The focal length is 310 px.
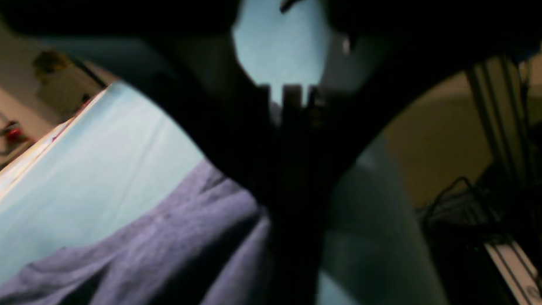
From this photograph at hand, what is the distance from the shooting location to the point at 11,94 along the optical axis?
3689 millimetres

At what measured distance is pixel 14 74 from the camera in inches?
148.82

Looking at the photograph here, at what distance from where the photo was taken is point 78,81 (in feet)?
12.53

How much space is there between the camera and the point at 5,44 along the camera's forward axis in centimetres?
377.5
